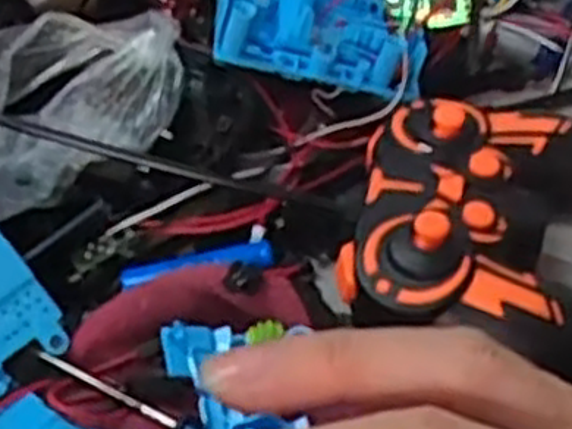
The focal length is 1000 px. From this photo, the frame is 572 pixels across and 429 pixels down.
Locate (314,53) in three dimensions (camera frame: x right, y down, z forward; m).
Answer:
(0.010, -0.055, 0.342)

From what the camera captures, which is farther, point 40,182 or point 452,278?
point 40,182

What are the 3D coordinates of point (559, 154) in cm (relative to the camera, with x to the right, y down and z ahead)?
(9.1, -2.0, 33.3)

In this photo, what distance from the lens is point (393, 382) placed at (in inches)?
7.74

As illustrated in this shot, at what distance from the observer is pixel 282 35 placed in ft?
1.14

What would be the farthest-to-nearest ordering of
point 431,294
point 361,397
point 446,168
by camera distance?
point 446,168 → point 431,294 → point 361,397

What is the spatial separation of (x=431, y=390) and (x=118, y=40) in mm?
212

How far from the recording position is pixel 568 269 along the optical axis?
331mm

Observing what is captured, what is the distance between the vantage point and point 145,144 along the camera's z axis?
335 millimetres

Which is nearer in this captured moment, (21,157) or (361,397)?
(361,397)

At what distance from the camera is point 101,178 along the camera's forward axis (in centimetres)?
34.5

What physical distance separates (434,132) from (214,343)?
0.324ft

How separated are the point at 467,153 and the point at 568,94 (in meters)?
0.08

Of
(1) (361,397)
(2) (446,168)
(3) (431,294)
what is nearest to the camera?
(1) (361,397)

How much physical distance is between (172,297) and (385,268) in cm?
6.9

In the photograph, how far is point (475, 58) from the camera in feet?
1.27

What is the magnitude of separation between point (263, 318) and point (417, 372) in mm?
114

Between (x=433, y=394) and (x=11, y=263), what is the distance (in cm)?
16.2

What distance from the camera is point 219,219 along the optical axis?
1.092ft

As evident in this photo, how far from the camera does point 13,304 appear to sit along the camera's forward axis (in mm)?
307

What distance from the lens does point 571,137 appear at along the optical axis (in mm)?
334

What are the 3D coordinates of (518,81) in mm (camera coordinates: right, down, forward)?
(90, -52, 390)
